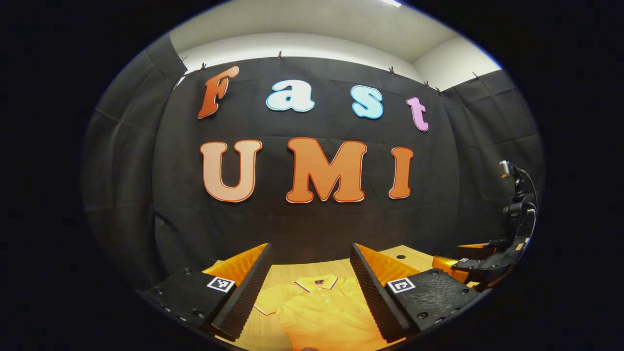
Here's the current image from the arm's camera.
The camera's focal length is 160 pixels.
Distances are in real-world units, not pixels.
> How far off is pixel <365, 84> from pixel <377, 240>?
Somewhere around 42.3 inches.
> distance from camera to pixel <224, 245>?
25.0 inches from the camera.
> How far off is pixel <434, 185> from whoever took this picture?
The depth is 33.8 inches.
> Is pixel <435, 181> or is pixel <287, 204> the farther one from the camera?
My answer is pixel <435, 181>.
